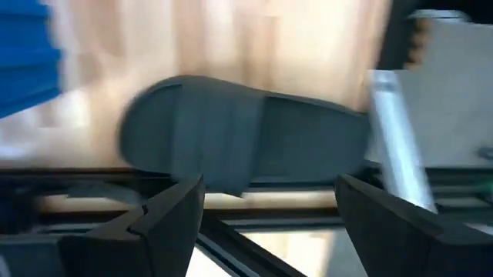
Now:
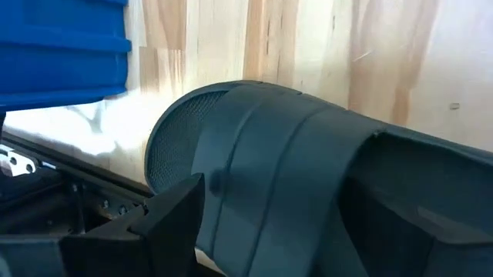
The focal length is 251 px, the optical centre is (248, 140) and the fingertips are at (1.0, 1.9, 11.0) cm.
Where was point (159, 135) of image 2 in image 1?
[130, 123]
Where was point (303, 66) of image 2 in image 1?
[214, 61]
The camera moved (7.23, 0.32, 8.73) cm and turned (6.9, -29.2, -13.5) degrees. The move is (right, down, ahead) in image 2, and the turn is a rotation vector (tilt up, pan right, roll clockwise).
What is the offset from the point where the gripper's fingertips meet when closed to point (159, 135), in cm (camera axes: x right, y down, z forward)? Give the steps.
Same point in image 1: (130, 123)
Lens distortion: small
Corrected for the turn = (130, 123) rotated by (-6.9, 29.2, 13.5) degrees = (268, 144)
Parallax in x = 268 − 159 = 109 px
Pixels from centre = 268 − 248 = 20 px
Depth = (focal length × move right − pixels from centre × move ahead) / parallax = (251 × 7.23 − 20 × 8.73) / 109 = (1814.73 − 174.6) / 109 = 1640.13 / 109 = 15.0 cm
Right of the camera = (x − centre x) × depth / focal length = (159 − 248) × 15.0 / 251 = -5.3 cm
Down from the camera = (y − centre y) × depth / focal length = (135 − 140) × 15.0 / 251 = -0.3 cm
From the fingertips = (right, down, depth) − fingertips = (-5.3, -0.3, 15.0) − (1.0, 1.9, 11.0) = (-6.3, -2.2, 4.0) cm
Between the fingers? no
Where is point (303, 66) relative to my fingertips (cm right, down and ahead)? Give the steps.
Same point in image 1: (214, 61)
Lens distortion: small
Corrected for the turn = (214, 61) rotated by (-6.9, 29.2, 13.5) degrees = (362, 98)
Parallax in x = 362 − 303 = 59 px
Pixels from centre = 362 − 248 = 114 px
Depth = (focal length × move right − pixels from centre × move ahead) / parallax = (251 × 7.23 − 114 × 8.73) / 59 = (1814.73 − 995.22) / 59 = 819.51 / 59 = 13.9 cm
Right of the camera = (x − centre x) × depth / focal length = (303 − 248) × 13.9 / 251 = 3.0 cm
Down from the camera = (y − centre y) × depth / focal length = (66 − 140) × 13.9 / 251 = -4.1 cm
From the fingertips = (right, down, depth) − fingertips = (3.0, -4.1, 13.9) − (1.0, 1.9, 11.0) = (2.0, -6.0, 2.9) cm
Between the fingers? no
